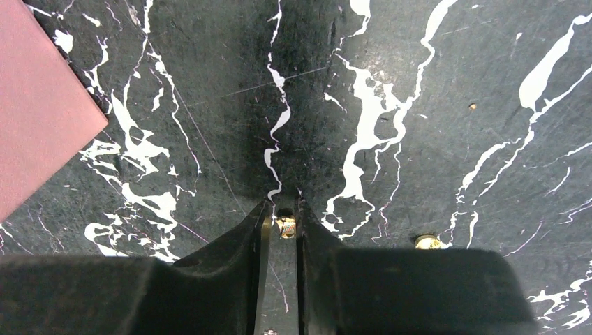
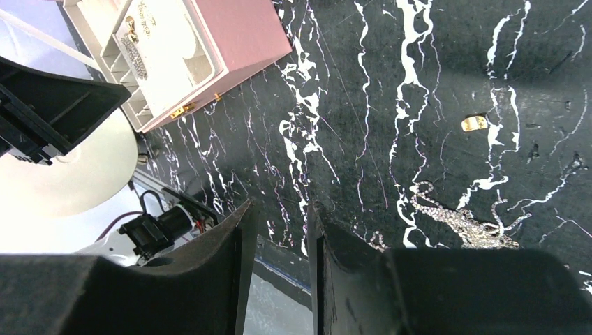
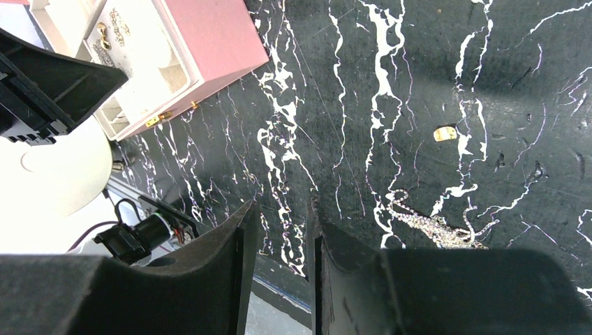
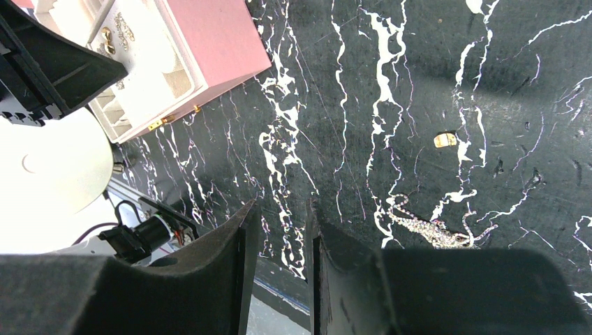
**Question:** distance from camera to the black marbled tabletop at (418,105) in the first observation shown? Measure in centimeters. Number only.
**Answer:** 11.5

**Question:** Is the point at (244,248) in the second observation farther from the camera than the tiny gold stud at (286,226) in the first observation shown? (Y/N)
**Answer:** N.

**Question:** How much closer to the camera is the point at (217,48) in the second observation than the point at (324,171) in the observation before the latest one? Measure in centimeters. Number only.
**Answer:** 8.1

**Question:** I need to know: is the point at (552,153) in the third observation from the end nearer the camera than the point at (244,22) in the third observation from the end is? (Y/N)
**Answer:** Y.

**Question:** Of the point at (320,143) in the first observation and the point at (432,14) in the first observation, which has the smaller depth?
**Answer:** point at (432,14) in the first observation

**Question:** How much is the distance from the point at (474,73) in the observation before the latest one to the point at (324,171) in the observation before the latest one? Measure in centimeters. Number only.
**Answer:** 15.6

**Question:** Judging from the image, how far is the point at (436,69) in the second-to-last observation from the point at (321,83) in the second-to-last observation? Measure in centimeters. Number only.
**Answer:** 9.2

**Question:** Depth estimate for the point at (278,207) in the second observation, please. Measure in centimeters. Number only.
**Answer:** 41.8

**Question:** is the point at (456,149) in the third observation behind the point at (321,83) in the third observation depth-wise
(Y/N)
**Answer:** N.

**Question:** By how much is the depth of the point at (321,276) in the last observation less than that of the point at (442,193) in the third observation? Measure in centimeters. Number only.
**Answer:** 15.0

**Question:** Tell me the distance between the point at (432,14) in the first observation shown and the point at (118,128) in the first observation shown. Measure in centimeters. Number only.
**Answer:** 12.9

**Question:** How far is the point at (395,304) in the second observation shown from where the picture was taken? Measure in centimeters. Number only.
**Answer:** 3.7

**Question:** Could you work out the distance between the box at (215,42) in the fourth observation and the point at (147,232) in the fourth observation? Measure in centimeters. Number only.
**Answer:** 46.9

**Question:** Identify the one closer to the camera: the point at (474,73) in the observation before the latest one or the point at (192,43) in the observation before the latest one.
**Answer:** point at (474,73) in the observation before the latest one

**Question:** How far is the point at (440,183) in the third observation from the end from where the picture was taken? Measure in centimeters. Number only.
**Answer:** 24.5

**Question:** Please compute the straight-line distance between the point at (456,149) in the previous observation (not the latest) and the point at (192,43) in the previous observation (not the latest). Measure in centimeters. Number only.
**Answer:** 20.7

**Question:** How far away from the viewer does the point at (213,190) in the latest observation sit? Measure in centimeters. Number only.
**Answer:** 45.9

